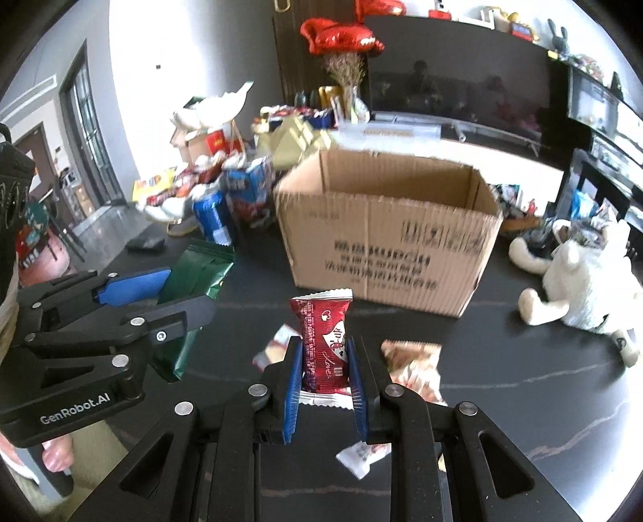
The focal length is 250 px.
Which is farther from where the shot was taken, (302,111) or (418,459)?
(302,111)

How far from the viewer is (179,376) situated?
0.113 m

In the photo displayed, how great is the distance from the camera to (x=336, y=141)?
0.480 metres

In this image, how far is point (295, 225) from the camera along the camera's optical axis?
0.873 ft

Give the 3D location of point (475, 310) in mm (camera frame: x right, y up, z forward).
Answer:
(203, -46, 288)

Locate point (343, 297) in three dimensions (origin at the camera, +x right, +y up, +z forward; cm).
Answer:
(0.9, -1.1, 13.0)

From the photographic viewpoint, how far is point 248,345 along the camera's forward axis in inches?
11.43

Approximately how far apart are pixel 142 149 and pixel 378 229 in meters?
2.291

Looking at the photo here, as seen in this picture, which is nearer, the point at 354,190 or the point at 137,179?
the point at 354,190

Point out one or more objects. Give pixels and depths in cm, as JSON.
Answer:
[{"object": "counter", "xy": [522, 385], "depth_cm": 20.1}, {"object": "open cardboard box", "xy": [385, 240], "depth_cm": 24.0}, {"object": "red snack packet", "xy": [323, 345], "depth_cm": 11.2}]

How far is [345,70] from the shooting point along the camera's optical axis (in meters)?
1.113

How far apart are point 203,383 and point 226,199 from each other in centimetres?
33.4

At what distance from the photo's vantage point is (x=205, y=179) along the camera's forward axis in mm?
422

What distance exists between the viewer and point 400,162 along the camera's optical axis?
1.016 ft

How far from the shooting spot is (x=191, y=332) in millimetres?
121

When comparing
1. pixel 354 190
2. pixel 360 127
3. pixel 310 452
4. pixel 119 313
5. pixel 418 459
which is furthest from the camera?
pixel 360 127

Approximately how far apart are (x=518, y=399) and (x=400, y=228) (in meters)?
0.240

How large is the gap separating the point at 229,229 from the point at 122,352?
38.7 cm
